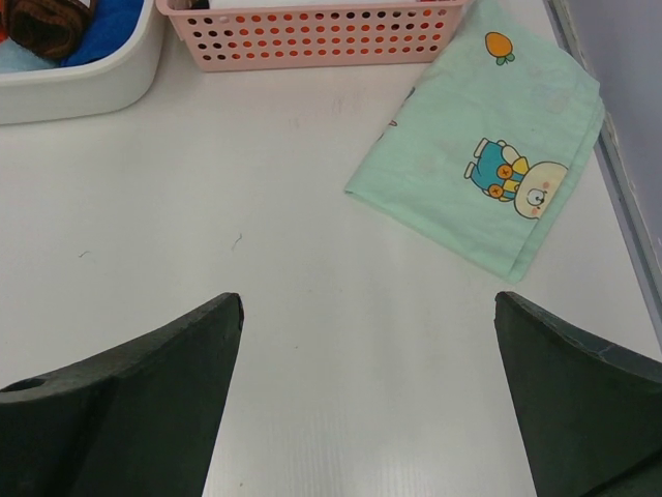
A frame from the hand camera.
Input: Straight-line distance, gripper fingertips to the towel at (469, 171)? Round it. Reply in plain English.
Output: It measures 0.31m.
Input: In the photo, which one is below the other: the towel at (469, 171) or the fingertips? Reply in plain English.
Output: In the photo, the fingertips are below the towel at (469, 171).
